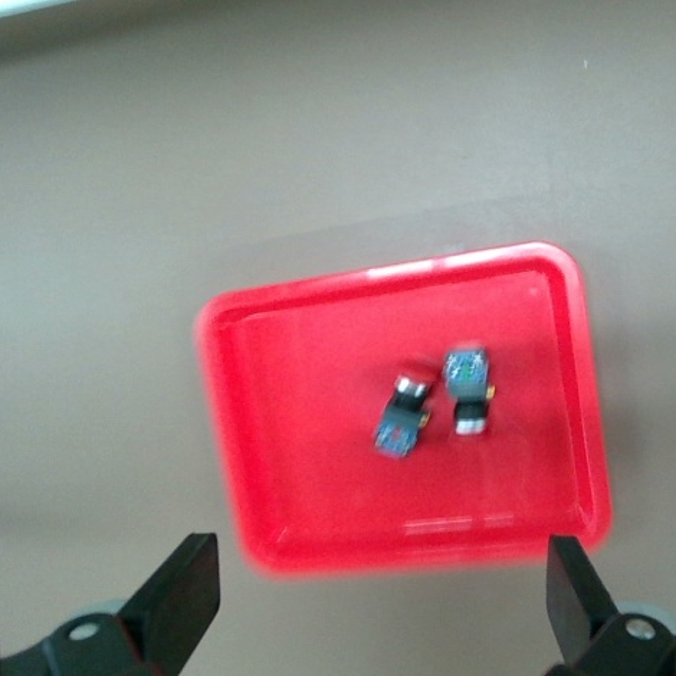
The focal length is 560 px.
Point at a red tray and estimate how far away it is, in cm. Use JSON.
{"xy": [288, 419], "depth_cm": 51.5}
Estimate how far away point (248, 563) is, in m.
0.542
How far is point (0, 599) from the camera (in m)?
0.593
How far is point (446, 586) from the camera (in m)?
0.514
